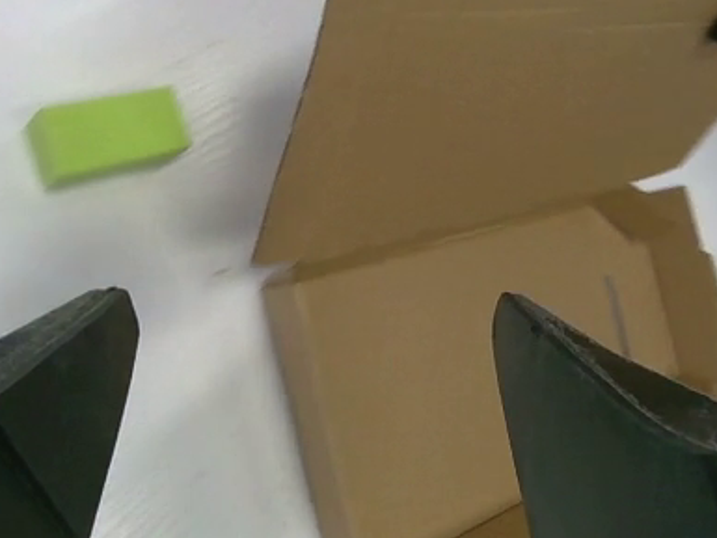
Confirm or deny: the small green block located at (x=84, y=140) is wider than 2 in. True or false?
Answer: False
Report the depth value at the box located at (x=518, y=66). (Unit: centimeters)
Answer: Approximately 24.5 cm.
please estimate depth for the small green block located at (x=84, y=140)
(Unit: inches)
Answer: About 9.9 in from the camera.
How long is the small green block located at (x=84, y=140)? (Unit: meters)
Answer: 0.053 m.
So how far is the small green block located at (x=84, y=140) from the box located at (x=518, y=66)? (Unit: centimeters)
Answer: The distance is about 15.1 cm.
